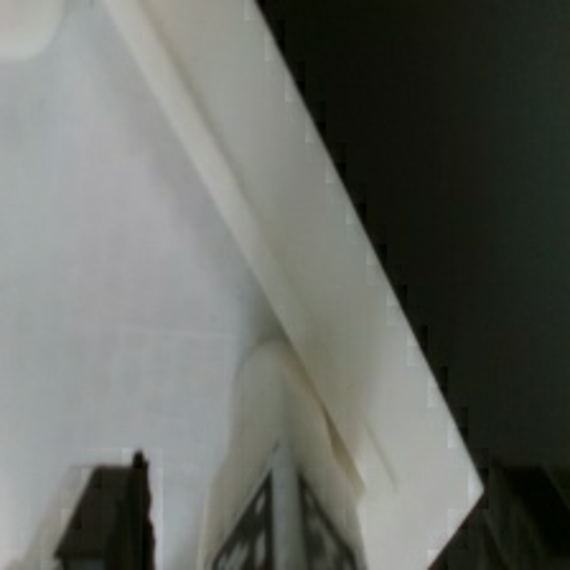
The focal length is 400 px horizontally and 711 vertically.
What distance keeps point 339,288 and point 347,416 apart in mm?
23

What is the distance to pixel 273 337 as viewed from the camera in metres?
0.14

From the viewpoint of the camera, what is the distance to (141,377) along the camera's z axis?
0.467 ft

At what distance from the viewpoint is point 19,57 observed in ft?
0.40

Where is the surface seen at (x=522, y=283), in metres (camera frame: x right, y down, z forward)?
(0.087, 0.001, 0.150)

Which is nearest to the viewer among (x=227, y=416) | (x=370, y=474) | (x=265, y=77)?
(x=265, y=77)

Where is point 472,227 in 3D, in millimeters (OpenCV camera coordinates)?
(66, -11, 145)

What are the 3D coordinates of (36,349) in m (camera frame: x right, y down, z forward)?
(-0.086, 0.013, 0.137)

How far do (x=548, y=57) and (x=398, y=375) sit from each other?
82 mm

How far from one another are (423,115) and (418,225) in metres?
0.02

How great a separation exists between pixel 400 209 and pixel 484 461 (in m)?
0.07

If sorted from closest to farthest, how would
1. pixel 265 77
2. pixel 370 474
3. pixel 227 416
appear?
1. pixel 265 77
2. pixel 370 474
3. pixel 227 416

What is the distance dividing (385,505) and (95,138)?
0.370 feet

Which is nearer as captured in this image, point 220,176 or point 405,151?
point 220,176

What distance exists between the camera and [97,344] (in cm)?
13.9

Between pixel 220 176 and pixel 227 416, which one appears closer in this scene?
pixel 220 176

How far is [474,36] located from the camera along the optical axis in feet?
0.44

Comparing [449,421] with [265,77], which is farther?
[449,421]

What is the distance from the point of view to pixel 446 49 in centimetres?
13.4

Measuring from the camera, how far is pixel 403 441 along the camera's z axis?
0.410ft

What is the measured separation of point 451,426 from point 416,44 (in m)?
0.07

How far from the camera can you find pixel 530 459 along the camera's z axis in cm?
16.3

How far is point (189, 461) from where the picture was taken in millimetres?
149
